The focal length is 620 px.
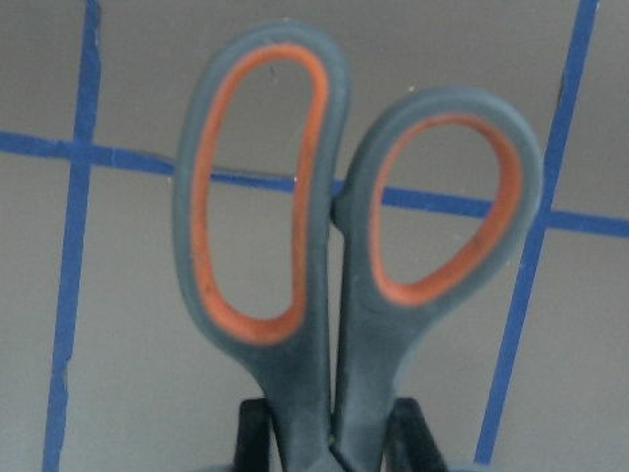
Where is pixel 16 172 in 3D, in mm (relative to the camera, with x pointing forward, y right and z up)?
(296, -145, 31)

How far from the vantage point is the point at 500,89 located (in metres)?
0.32

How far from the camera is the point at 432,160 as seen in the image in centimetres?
32.1

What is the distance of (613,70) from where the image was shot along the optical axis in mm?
322

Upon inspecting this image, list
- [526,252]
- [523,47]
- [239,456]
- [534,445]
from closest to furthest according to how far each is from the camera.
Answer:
[239,456], [523,47], [526,252], [534,445]

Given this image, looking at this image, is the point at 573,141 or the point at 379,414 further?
the point at 573,141

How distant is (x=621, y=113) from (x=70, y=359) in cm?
31.2

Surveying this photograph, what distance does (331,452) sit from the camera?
14.8 centimetres

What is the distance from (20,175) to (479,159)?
229mm

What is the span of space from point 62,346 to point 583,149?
288mm

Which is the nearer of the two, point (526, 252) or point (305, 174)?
point (305, 174)

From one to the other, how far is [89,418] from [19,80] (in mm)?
178

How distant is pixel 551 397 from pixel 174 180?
24.0 cm

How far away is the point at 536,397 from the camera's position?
1.177 ft

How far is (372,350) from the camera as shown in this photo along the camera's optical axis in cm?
14.2

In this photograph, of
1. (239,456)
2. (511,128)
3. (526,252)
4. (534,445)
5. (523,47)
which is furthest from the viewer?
(534,445)

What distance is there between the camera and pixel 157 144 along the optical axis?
302 mm

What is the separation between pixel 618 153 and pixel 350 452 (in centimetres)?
25.6

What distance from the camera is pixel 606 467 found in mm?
374

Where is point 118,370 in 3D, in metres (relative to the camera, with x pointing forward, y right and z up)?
(0.326, -0.103, -0.071)

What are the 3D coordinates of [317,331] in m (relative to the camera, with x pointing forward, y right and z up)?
(0.140, 0.001, -0.021)

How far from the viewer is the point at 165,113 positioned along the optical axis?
299 mm

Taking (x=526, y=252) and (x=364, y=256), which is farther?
(x=526, y=252)
